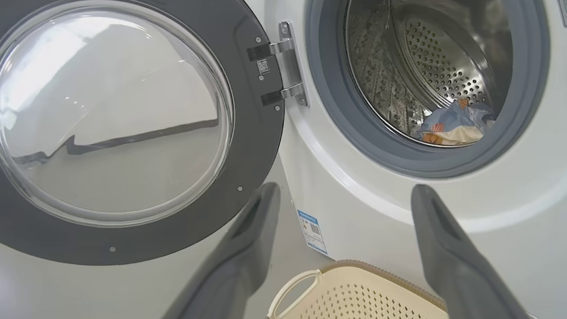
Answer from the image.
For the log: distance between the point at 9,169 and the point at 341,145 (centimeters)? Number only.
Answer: 45.8
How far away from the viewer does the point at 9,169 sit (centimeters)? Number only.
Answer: 46.4
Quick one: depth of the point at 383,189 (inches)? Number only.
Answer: 21.3
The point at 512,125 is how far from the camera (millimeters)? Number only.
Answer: 334
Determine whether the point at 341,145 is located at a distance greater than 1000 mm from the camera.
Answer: No
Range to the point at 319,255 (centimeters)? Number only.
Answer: 81.3
